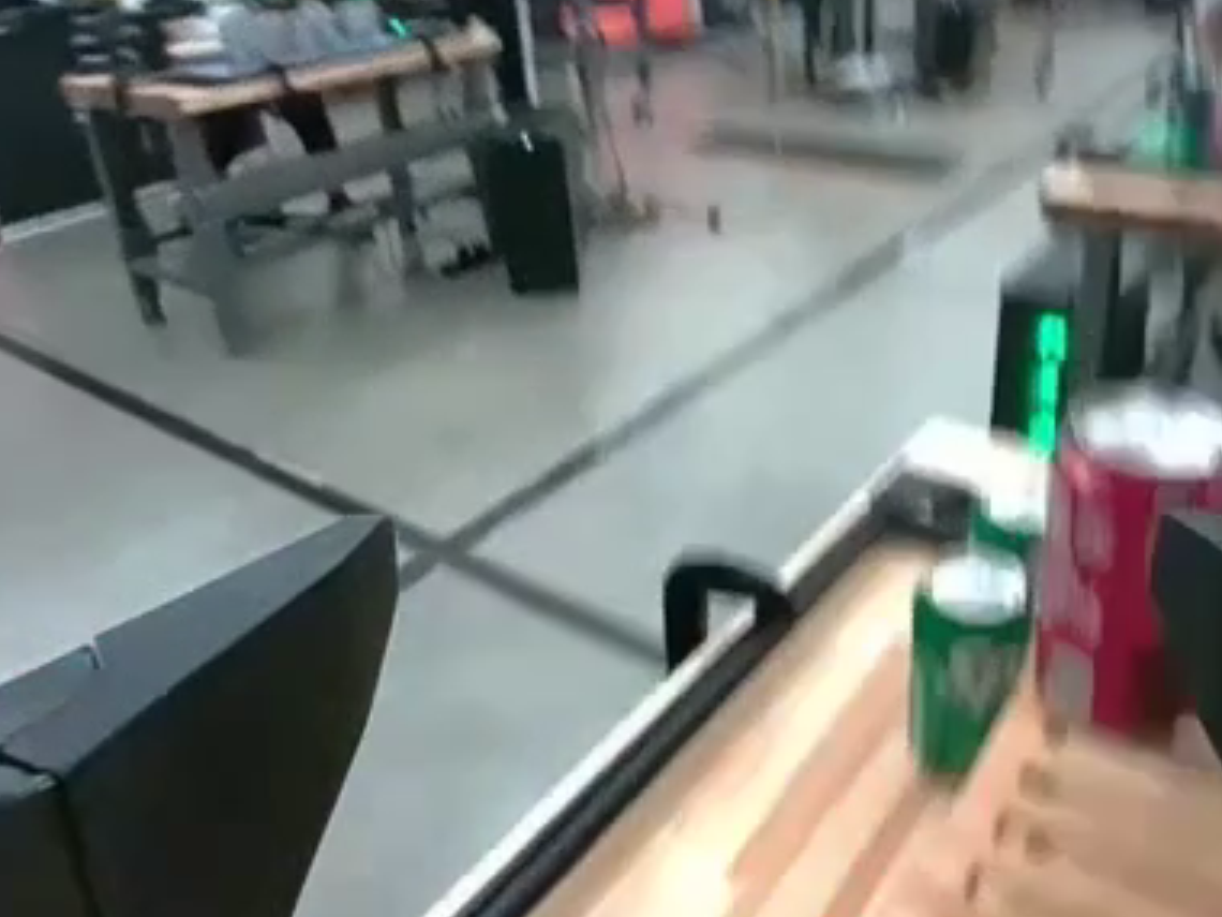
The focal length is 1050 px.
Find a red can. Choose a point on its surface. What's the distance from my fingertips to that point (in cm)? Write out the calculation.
Where the fingertips would meet: pixel (784, 564), depth ≈ 11.0 cm
Red can: pixel (1143, 464), depth ≈ 35.5 cm
Forward = object depth - fingertip depth = 35.5 - 11.0 = 24.5 cm
Right of the fingertips ≈ 14.5 cm
Down from the fingertips ≈ 0.9 cm
Distance = sqrt(forward^2 + right^2 + down^2) = sqrt(24.5^2 + 14.5^2 + 0.9^2) = 28.5 cm
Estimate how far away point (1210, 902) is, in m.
0.339
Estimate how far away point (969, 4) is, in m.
5.522
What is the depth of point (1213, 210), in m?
1.578
